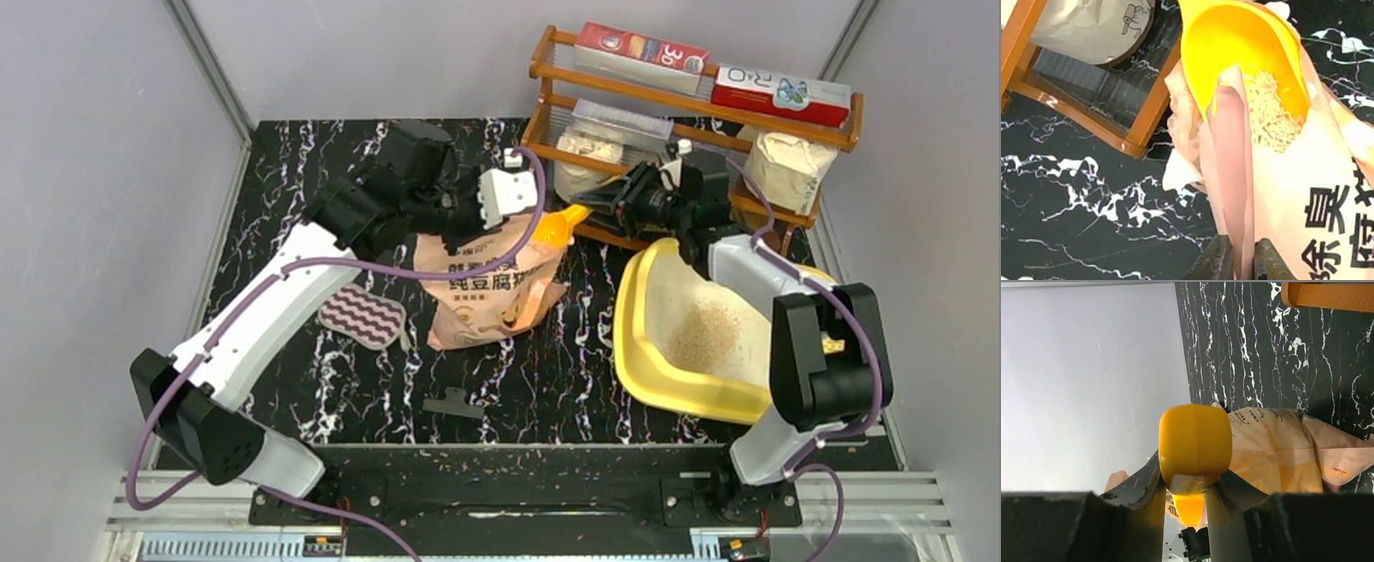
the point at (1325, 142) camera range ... 22 centimeters
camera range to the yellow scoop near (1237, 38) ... 24 centimeters
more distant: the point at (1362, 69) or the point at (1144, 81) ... The point at (1144, 81)
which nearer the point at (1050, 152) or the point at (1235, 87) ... The point at (1235, 87)
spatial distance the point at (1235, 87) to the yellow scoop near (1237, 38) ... 11 centimeters
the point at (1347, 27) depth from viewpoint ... 41 centimeters
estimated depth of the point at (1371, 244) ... 21 centimeters
